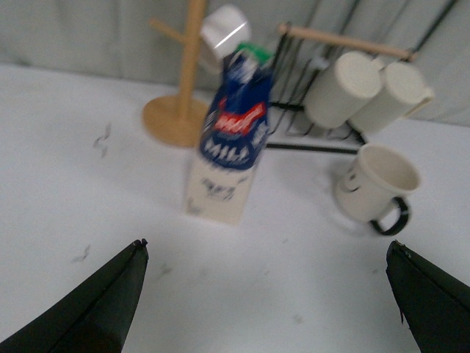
- the cup @ (x=382, y=190) depth (mm): 379
- lateral gap to the cup @ (x=382, y=190) (mm; positive means right): 184
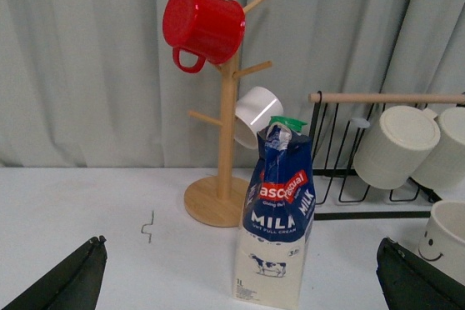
- the green cap depth (mm): 302
- lateral gap to the cup @ (x=203, y=25) (mm; use signs: + is right): -9
